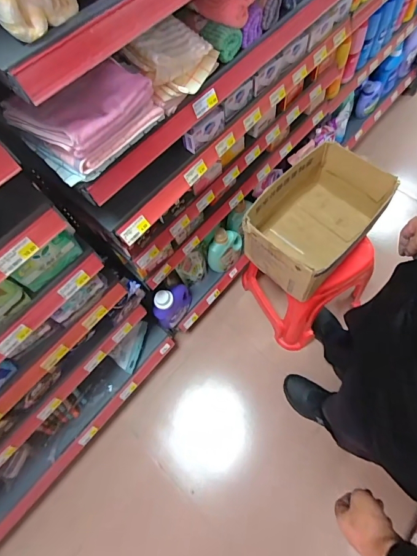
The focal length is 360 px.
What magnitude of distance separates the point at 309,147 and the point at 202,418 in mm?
1089

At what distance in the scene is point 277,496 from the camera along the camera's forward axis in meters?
1.48

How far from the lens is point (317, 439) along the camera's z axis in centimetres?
142.0

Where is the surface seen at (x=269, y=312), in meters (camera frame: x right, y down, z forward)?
(0.234, 0.116, 1.395)

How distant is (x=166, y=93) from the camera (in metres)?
0.57

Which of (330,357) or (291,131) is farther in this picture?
(330,357)

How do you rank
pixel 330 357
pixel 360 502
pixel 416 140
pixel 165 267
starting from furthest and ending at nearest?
pixel 416 140 > pixel 330 357 > pixel 165 267 > pixel 360 502

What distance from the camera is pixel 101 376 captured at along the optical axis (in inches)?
49.45

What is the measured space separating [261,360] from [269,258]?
622 mm

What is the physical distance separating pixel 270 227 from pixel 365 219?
0.29 metres

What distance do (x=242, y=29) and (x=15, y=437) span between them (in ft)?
3.58

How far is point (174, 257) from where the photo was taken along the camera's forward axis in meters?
1.02

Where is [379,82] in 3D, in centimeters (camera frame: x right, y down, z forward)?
(77.4, -87.9, 146.8)

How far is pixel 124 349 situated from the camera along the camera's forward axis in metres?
1.26

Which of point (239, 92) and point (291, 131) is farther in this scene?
point (291, 131)

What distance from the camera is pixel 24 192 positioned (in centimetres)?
62.4

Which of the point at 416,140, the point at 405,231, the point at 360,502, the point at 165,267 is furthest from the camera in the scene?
the point at 416,140

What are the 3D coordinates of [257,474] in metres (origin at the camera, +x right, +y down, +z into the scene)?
(0.184, 0.700, 1.464)

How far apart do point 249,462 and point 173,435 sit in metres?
0.30

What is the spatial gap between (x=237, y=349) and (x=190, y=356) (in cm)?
18.4

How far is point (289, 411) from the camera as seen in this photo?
4.711 feet

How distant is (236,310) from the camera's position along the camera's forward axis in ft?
4.90

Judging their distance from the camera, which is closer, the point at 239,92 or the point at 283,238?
the point at 239,92
